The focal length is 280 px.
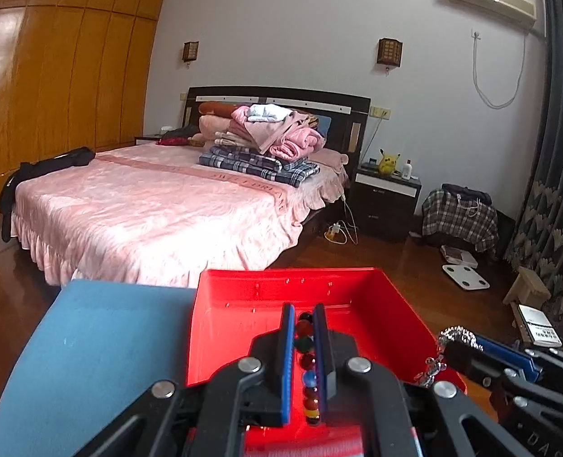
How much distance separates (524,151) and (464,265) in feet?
3.84

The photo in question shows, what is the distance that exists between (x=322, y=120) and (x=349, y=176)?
523 mm

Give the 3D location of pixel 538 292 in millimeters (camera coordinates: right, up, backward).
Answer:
(1354, -316, -966)

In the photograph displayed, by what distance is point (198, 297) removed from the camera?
0.29 meters

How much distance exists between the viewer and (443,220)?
6.020ft

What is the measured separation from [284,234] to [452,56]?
2.05 metres

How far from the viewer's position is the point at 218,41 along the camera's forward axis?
2452mm

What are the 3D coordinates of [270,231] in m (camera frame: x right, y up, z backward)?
(-0.043, -0.011, -1.115)

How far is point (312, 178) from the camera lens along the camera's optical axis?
5.098 feet

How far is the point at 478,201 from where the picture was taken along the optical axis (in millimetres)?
1717

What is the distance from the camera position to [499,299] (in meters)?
1.32

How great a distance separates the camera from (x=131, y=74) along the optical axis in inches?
107.57

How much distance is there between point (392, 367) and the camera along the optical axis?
0.950ft

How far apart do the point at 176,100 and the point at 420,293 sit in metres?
3.16

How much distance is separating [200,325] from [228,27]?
122.29 inches

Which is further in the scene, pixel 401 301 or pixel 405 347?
pixel 401 301

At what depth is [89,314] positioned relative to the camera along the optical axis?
0.31 meters

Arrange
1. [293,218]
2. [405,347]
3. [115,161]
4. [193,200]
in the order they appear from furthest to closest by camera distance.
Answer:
[115,161] → [293,218] → [193,200] → [405,347]

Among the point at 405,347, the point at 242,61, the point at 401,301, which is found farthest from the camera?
the point at 242,61

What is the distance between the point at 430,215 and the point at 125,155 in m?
2.25

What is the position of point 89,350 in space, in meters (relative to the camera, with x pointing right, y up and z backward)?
(-0.239, -0.142, -0.256)

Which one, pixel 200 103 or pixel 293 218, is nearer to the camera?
pixel 293 218
